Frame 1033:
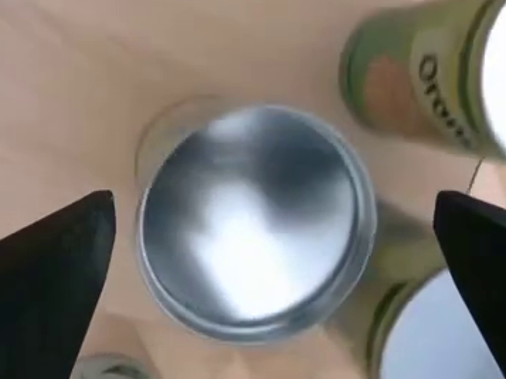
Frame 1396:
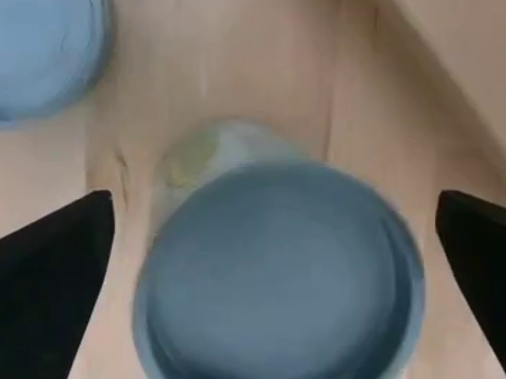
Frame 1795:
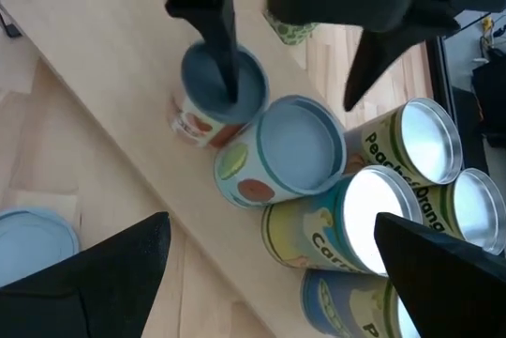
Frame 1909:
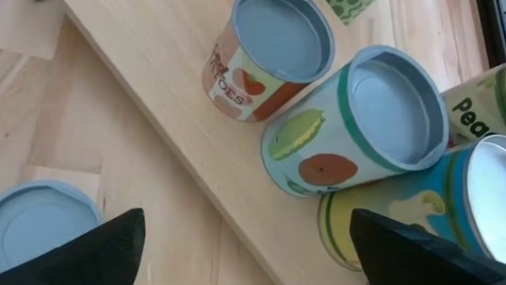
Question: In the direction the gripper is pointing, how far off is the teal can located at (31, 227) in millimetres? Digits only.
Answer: 47

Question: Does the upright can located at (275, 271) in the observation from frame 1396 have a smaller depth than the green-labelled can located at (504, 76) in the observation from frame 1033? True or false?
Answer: true

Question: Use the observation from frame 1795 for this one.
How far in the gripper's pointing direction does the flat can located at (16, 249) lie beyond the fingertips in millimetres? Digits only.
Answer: 70

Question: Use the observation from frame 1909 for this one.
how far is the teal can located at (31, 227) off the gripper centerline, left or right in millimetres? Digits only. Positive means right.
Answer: -116

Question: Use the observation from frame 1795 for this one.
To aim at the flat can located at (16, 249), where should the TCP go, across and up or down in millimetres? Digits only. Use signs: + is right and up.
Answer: [-164, -62]

